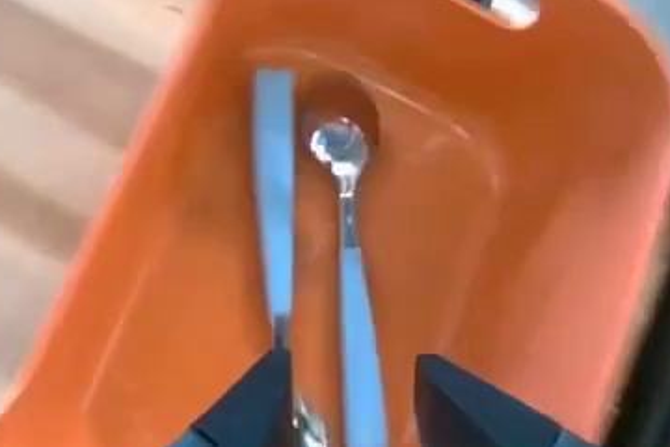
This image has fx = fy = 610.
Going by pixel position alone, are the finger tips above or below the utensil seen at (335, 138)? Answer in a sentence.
The finger tips appear below the utensil seen at (335, 138) in the image.

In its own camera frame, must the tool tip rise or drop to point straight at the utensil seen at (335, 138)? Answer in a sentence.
In my own camera frame, to point at the utensil seen at (335, 138) I have to go up.

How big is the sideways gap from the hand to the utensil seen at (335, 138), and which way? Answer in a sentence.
Compared with the fingertips, the utensil seen at (335, 138) sits off to the side by 0.2 centimeters left.

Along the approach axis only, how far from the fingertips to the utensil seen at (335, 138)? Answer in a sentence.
The approach-axis offset between the TCP and the utensil seen at (335, 138) is 13.6 centimeters.

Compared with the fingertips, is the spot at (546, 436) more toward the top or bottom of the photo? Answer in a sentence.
The spot at (546, 436) is closer to the bottom edge than the fingertips.

